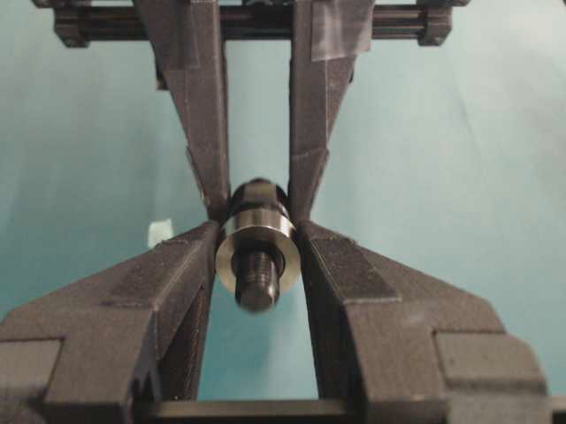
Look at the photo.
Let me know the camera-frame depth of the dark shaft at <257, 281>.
Close to 6.0in.
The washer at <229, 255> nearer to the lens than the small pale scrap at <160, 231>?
Yep
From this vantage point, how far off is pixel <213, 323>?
Close to 9.9in.
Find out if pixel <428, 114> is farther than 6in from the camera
Yep
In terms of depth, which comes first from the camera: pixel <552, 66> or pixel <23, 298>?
Pixel <23, 298> is closest.
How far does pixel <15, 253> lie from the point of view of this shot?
Roughly 10.1in from the viewpoint.
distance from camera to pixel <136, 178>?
Maybe 11.6in.
